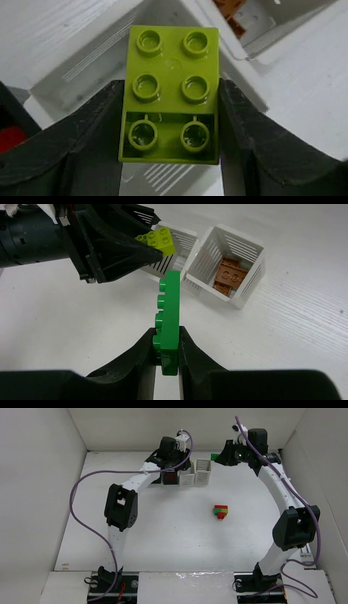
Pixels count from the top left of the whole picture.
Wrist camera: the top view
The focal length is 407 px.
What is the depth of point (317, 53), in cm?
31.0
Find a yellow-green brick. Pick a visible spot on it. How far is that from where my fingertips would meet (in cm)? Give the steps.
Where the fingertips would meet: pixel (170, 87), depth ≈ 14.9 cm
Yellow-green brick: pixel (170, 62), depth ≈ 13.6 cm
Forward = object depth - fingertip depth = 13.6 - 14.9 = -1.3 cm
Right of the fingertips ≈ 0.0 cm
Down from the fingertips ≈ -1.0 cm
Distance = sqrt(forward^2 + right^2 + down^2) = sqrt((-1.3)^2 + 0.0^2 + (-1.0)^2) = 1.6 cm
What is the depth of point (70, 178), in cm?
7.5
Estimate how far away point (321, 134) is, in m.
0.301
